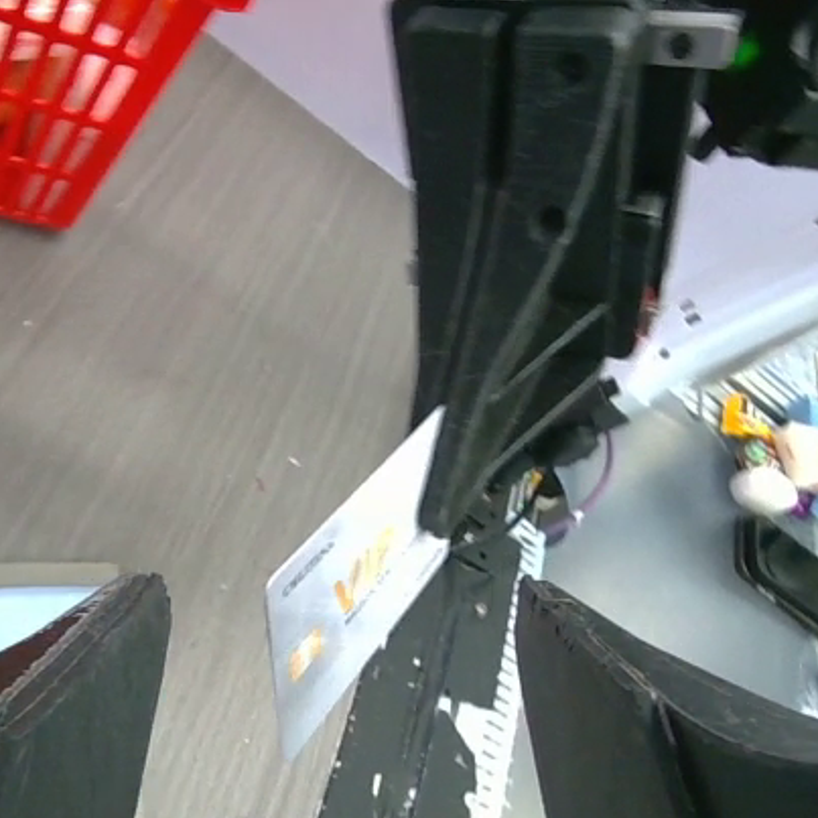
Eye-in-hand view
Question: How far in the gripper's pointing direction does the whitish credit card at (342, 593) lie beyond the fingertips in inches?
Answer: 0.8 inches.

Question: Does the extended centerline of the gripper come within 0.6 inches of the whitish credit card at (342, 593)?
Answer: No.

